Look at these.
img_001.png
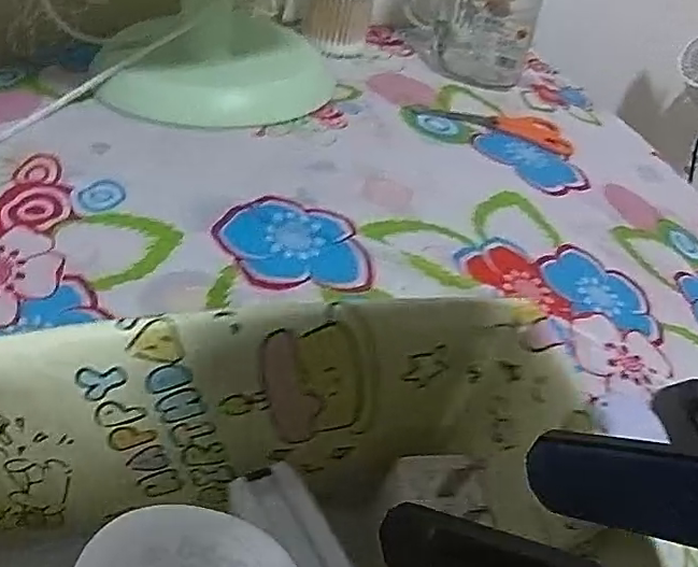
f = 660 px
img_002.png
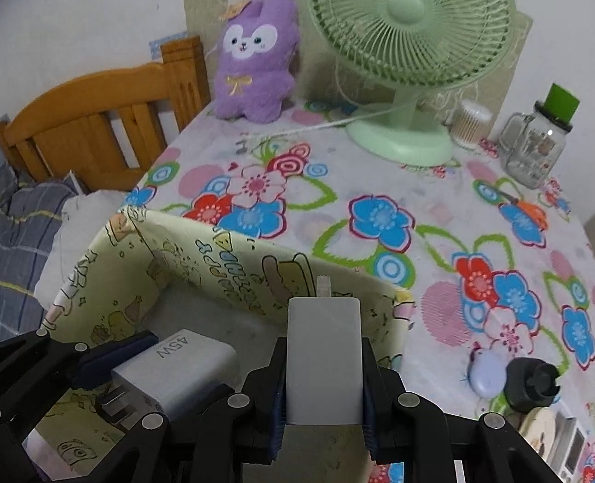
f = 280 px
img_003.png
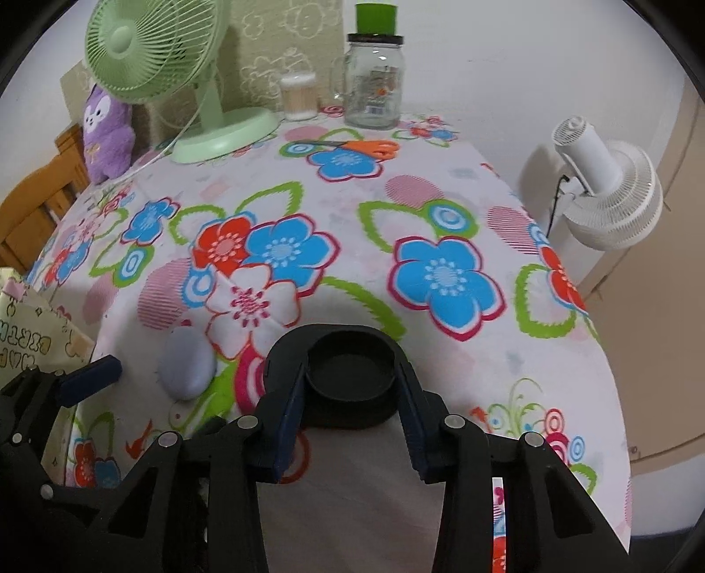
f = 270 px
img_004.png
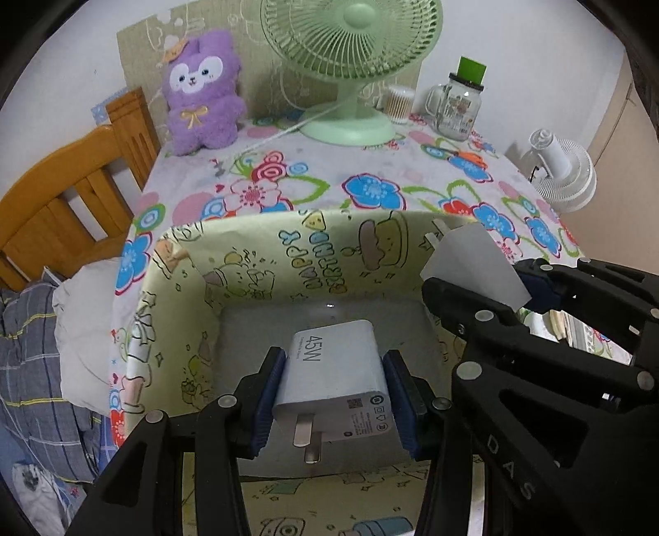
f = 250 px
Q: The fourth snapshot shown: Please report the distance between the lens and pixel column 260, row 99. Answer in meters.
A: It's roughly 0.374 m from the lens.
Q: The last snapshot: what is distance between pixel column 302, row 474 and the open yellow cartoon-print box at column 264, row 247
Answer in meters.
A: About 0.148 m.
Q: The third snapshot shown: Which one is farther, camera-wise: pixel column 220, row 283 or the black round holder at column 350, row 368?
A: Farther: pixel column 220, row 283
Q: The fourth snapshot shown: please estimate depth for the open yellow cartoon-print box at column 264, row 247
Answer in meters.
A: Somewhere near 0.137 m.
